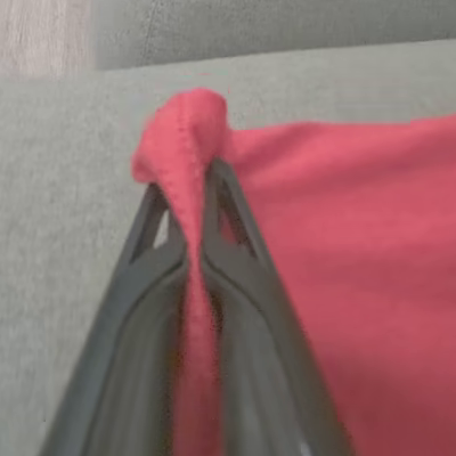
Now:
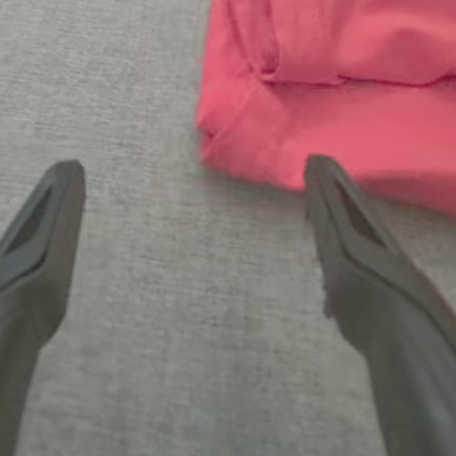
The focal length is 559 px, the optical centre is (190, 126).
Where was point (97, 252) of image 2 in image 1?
out of view
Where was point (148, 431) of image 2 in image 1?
out of view
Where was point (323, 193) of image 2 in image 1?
moved
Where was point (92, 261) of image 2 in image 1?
out of view
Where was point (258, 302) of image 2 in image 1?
out of view
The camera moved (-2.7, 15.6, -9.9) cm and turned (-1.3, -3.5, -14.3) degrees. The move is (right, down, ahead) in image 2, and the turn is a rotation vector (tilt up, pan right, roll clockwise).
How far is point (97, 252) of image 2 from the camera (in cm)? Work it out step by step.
In image 1: out of view, so can't triangulate
Depth ≈ 13.7 cm
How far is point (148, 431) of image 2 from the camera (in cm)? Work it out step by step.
In image 1: out of view, so can't triangulate
Depth ≈ 11.4 cm
